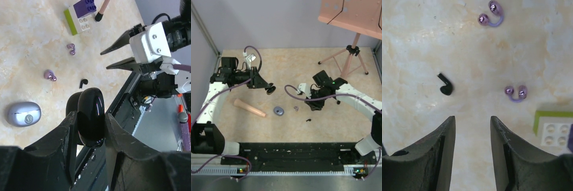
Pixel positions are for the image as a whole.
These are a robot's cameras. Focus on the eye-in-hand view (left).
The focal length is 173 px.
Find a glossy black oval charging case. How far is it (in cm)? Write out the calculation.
Location: (90, 101)
Endpoints: (90, 88), (90, 147)
Span in the image = 147 - 88 = 59 px
Physical span ≈ 5.0 cm
Distance from the camera = focal length · physical span / span in the image = 173 · 5.0 / 59 = 14.7 cm
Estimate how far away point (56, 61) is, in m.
0.416
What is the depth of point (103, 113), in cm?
14.3
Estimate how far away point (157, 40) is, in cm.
23.5
